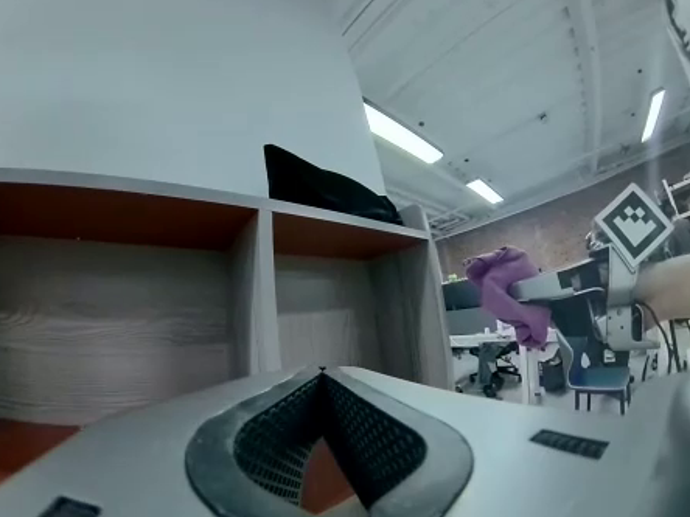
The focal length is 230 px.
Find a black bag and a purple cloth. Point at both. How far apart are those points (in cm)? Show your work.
Black bag: pixel (296, 180), depth ≈ 29.3 cm
Purple cloth: pixel (505, 266), depth ≈ 25.3 cm
Difference in the image plane ≈ 28.9 cm
Depth difference = 29.3 - 25.3 = 4.0 cm
Total distance = sqrt(difference in the image plane^2 + depth difference^2) = sqrt(28.9^2 + 4.0^2) = 29.2 cm
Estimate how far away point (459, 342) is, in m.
2.084
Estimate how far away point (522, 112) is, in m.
1.891
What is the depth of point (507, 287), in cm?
24.1
